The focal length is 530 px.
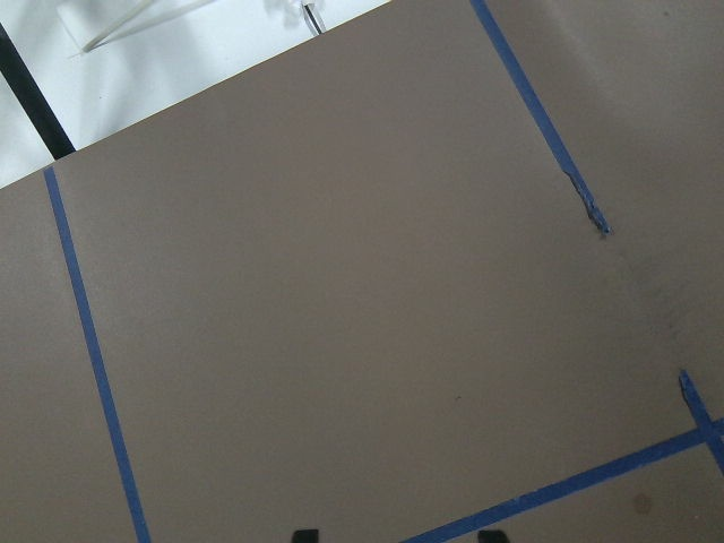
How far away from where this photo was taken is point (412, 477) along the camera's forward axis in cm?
37.0

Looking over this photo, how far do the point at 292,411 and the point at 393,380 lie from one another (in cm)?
7.9

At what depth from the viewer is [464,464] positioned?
0.365 metres

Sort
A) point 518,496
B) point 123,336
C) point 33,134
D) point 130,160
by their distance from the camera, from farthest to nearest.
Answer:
point 33,134, point 130,160, point 123,336, point 518,496

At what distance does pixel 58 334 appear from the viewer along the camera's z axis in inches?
17.42

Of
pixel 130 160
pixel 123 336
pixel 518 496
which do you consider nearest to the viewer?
pixel 518 496

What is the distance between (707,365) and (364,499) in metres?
0.250

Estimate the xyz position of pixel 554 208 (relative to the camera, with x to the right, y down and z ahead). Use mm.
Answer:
(142, -49, 389)

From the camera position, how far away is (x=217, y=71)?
572 mm

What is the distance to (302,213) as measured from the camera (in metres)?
0.425

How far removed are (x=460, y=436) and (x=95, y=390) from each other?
0.957 ft

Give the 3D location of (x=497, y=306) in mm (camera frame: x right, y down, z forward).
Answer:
(98, 23, 382)

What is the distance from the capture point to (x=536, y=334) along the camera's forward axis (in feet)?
1.225

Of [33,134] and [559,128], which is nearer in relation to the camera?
[559,128]

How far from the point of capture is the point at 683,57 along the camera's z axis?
15.51 inches

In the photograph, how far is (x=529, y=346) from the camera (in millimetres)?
373

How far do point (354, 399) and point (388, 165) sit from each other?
0.603ft

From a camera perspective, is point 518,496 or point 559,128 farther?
point 559,128

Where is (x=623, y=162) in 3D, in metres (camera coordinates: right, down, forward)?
(0.192, -0.083, 0.386)

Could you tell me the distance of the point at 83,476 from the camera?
41.3 cm

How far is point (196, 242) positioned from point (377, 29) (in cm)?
23.5

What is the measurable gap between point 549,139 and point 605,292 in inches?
4.82

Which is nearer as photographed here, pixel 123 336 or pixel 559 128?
pixel 559 128
